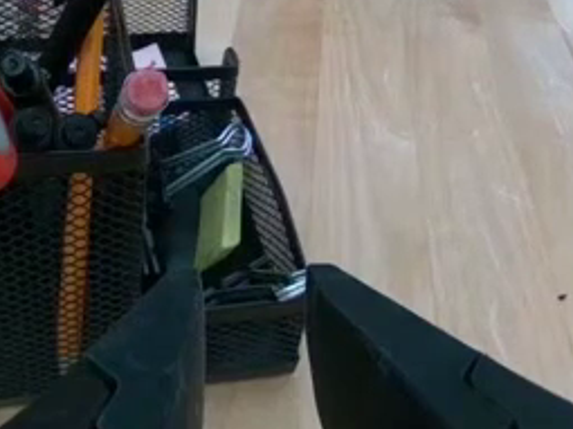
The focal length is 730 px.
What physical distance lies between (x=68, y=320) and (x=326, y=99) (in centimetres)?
20.2

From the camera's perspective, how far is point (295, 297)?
22.3cm

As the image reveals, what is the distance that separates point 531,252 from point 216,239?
5.27 inches

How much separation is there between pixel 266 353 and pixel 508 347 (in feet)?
0.296

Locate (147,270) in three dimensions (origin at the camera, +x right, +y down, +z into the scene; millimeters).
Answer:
(-46, 18, 235)

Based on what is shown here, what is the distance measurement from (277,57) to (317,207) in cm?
11.6

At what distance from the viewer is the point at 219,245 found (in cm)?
24.5

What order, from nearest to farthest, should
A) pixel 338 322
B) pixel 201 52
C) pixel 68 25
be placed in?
pixel 338 322
pixel 68 25
pixel 201 52

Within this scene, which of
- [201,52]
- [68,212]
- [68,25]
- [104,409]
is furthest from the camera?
[201,52]

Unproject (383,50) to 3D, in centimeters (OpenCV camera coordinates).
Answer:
(5.2, -9.0, 40.6)

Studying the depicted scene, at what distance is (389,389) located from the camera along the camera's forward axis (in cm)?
7.6

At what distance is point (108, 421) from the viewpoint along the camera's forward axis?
0.203 ft

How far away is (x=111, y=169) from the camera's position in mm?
167

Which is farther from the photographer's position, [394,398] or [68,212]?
[68,212]

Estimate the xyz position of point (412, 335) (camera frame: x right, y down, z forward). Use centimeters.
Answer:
(1.3, 1.3, 8.3)

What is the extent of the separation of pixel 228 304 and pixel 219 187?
6.3 centimetres

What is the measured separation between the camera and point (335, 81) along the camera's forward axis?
1.236 ft

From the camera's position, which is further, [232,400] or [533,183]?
[533,183]

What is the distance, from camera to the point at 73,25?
20.0 cm

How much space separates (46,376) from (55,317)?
27 mm

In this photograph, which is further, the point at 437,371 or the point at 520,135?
the point at 520,135

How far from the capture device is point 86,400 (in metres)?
0.065

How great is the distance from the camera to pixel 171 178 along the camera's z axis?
269 mm
